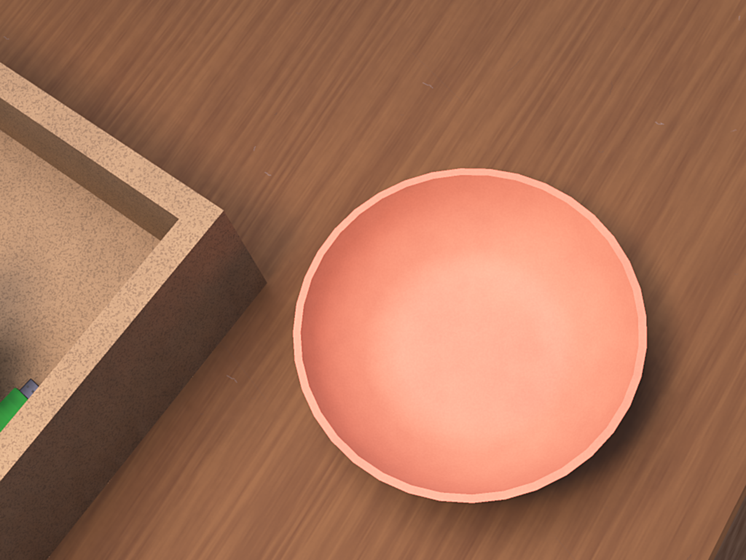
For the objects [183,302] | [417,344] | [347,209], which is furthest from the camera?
[347,209]

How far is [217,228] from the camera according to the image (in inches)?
15.57

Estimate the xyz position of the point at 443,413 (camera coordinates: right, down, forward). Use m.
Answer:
(0.029, 0.055, 0.425)

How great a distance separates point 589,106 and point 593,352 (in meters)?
0.12

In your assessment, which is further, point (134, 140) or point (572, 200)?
point (134, 140)

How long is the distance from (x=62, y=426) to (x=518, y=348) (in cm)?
18.4

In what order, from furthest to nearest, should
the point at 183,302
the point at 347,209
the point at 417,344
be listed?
the point at 347,209 > the point at 417,344 > the point at 183,302

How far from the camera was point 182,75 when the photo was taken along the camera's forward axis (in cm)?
50.8

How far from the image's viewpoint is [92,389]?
38.3cm

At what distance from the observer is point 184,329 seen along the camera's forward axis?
16.47 inches

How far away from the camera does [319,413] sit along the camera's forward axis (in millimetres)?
399

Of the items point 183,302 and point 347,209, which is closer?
point 183,302

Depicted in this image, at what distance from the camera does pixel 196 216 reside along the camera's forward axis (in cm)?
39.2

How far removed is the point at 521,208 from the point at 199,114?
16.8 cm

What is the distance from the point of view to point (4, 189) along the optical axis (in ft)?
1.62

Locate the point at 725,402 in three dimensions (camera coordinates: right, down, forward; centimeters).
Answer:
(14.2, 4.9, 41.6)

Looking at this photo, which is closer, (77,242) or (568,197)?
(568,197)

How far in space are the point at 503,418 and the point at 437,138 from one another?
136 mm

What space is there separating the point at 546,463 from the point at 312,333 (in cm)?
10.6

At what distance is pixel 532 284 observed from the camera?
0.44 m

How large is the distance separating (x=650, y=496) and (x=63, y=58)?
0.35 metres

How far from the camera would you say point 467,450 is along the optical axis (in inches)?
16.28

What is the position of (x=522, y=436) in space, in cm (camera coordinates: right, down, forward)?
(6.0, 6.2, 41.3)
